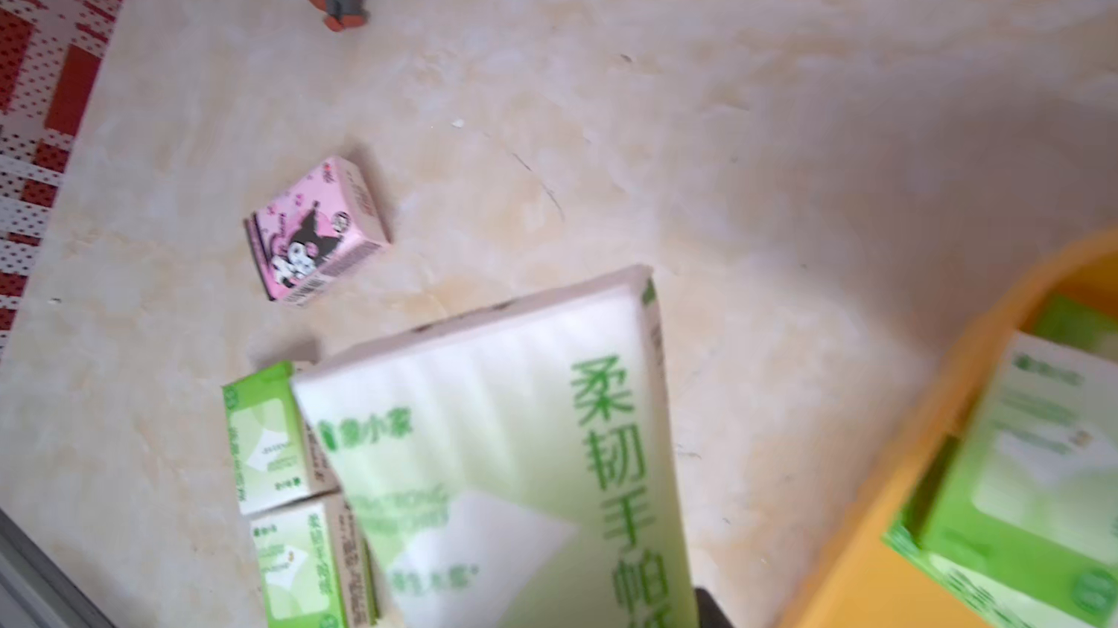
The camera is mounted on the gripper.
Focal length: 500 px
Question: The pink boxed pack near x=317, y=231 width, in m? Reply in plain English.
Answer: To fit around the pink boxed pack near x=317, y=231, the fingers should spread 0.079 metres.

Question: As seen in the photo, which lies farther from the camera: the green-and-white tissue pack near x=491, y=423 or the pink boxed pack near x=317, y=231? Reply in plain English.
Answer: Comparing the pink boxed pack near x=317, y=231 and the green-and-white tissue pack near x=491, y=423, the more distant object is the pink boxed pack.

Question: Estimate how far from the lens the green pack near x=1072, y=457 is. Use m. Reply in plain English.
Answer: The z-distance from the camera to the green pack near x=1072, y=457 is 0.154 metres.

